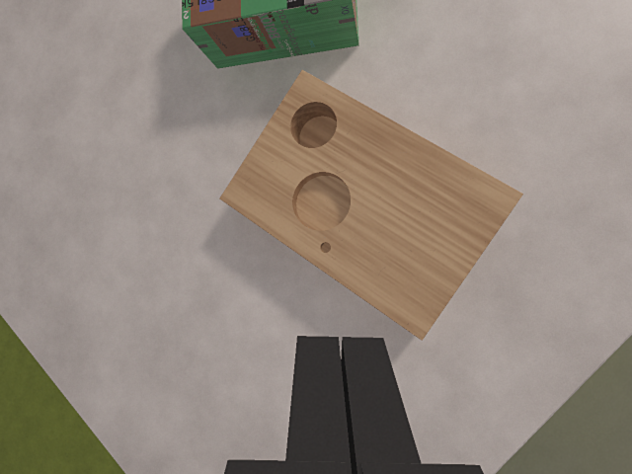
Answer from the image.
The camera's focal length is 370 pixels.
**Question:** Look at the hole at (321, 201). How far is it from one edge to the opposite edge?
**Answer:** 4.8 centimetres.

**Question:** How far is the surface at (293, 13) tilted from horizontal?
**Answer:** 90°.

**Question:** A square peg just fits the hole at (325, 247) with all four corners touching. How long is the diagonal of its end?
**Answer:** 0.9 centimetres.

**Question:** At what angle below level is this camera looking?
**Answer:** 77°.

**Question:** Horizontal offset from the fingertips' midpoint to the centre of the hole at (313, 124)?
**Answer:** 15.3 centimetres.

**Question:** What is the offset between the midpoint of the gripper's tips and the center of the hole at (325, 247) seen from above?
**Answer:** 5.7 centimetres.

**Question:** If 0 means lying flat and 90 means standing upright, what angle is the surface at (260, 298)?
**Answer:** 0°.

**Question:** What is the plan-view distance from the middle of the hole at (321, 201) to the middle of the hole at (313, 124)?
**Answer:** 6.4 centimetres.

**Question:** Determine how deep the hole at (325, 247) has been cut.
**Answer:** 0.6 centimetres.

